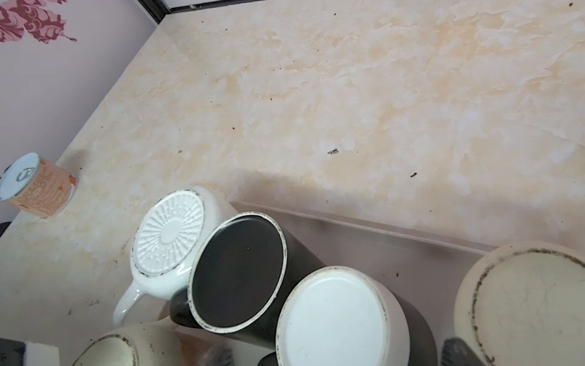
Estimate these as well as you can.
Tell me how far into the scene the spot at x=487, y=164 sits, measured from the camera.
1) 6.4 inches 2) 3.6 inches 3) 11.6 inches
3)
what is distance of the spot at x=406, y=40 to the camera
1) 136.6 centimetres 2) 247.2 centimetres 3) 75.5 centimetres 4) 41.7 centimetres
4)
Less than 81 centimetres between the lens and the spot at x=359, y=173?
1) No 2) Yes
2)
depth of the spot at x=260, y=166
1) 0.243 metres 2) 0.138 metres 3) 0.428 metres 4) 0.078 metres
3)
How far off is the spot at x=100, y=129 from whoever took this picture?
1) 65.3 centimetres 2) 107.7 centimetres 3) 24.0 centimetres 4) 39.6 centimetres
1)
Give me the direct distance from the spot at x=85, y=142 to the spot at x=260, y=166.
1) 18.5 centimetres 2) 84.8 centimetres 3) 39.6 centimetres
3)
